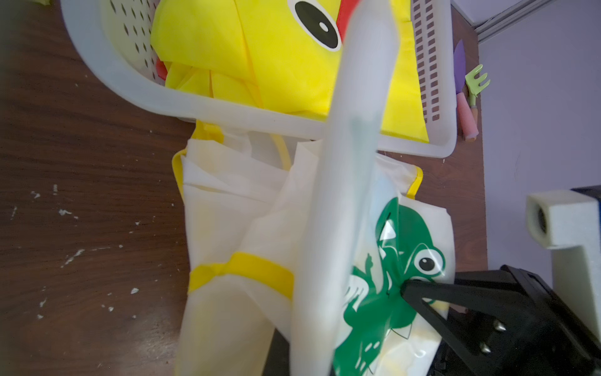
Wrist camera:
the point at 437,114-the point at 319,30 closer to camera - The point at 319,30.
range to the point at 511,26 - 0.586m.
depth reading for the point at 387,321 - 0.170m.
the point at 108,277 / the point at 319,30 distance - 0.264m.
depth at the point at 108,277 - 0.170m.
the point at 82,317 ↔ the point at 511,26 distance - 1.020m.
